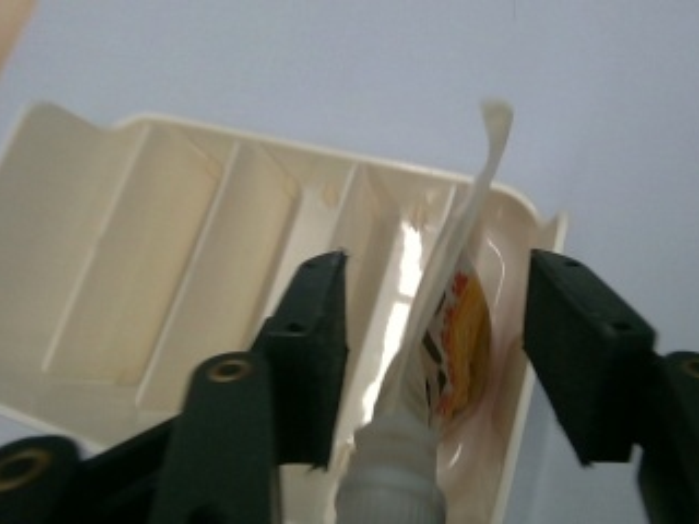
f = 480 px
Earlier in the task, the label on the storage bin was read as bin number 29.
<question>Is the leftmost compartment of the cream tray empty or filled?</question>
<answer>The leftmost compartment is empty.</answer>
<question>Which lies at a shorter distance from the camera: pixel column 673, row 431 or the cream divided tray @ column 125, row 249? Answer in a sentence.</question>
<answer>That would be pixel column 673, row 431.</answer>
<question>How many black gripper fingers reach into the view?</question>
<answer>Two fingers</answer>
<question>Okay, pixel column 49, row 217 versus pixel column 435, row 383: which one's closer to the camera? Answer in a sentence.</question>
<answer>Pretty sure it's pixel column 435, row 383.</answer>
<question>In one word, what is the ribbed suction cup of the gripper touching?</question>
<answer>Packet</answer>
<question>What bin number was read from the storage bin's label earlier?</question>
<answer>The label was read as bin number 29.</answer>
<question>How far is the slim pouch @ column 461, row 328 from where the picture was taken? Answer in a sentence.</question>
<answer>It's about 15.9 cm away.</answer>
<question>What's the distance between pixel column 673, row 431 and pixel column 435, row 383? Answer in a sentence.</question>
<answer>It's about 8.2 cm.</answer>
